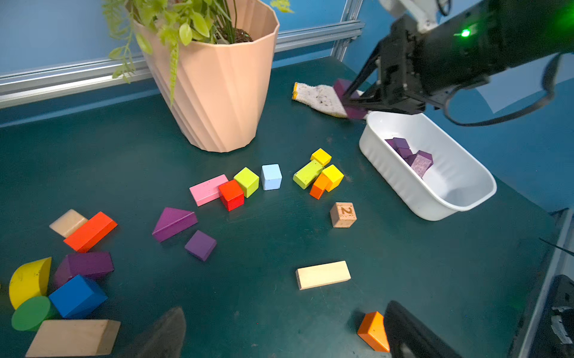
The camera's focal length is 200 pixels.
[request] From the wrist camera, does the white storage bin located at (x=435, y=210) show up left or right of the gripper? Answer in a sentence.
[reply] From the hand's current position, the white storage bin located at (x=435, y=210) is to the right.
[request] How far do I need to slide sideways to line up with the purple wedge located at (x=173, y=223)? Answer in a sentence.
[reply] The lateral move that lines the hand up with the purple wedge located at (x=173, y=223) is 14.8 cm left.
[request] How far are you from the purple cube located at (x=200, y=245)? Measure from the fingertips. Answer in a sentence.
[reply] The purple cube located at (x=200, y=245) lies roughly 21.1 cm from the fingertips.
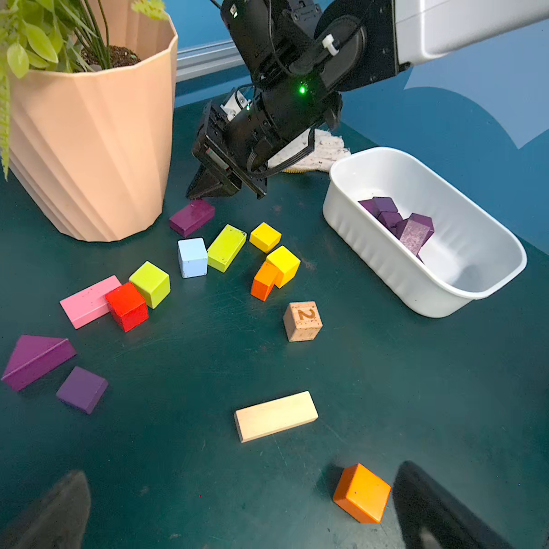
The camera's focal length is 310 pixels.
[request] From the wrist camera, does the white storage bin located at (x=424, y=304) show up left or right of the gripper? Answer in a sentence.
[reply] From the hand's current position, the white storage bin located at (x=424, y=304) is to the right.
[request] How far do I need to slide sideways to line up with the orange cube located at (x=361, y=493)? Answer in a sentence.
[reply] The lateral move that lines the hand up with the orange cube located at (x=361, y=493) is 9.7 cm right.
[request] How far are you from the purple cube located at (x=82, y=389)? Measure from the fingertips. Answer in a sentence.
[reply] The purple cube located at (x=82, y=389) lies roughly 22.0 cm from the fingertips.
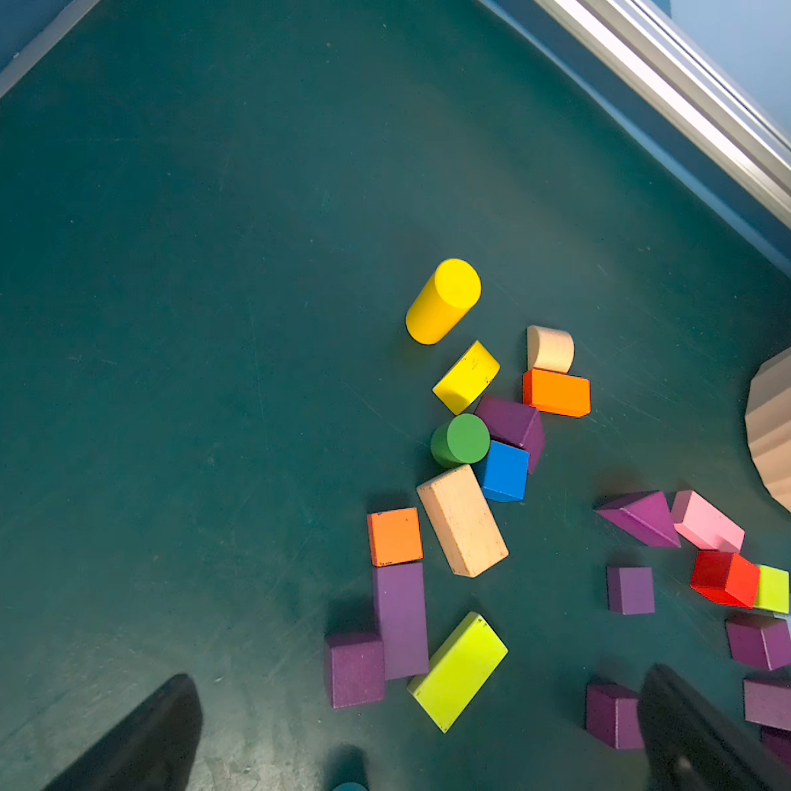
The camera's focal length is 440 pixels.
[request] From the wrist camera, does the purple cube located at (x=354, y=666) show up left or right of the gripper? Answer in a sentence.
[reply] From the hand's current position, the purple cube located at (x=354, y=666) is to the left.
